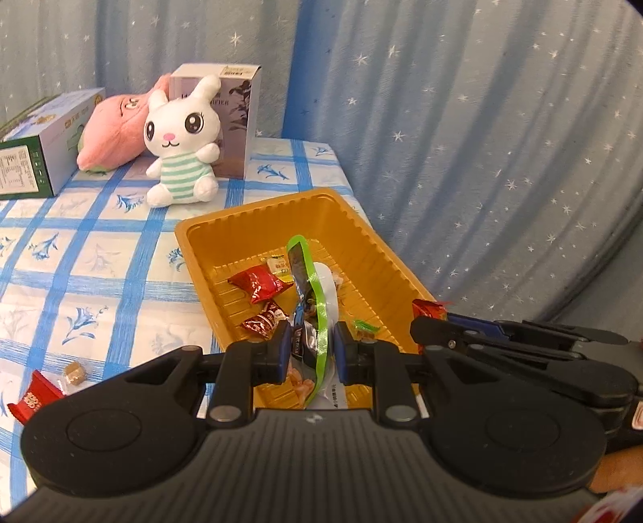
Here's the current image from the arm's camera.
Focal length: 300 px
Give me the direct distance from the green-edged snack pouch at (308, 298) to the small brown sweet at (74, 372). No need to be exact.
269 mm.

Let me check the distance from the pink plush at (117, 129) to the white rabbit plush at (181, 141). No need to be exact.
172 mm.

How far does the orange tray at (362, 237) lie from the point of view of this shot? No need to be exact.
361 mm.

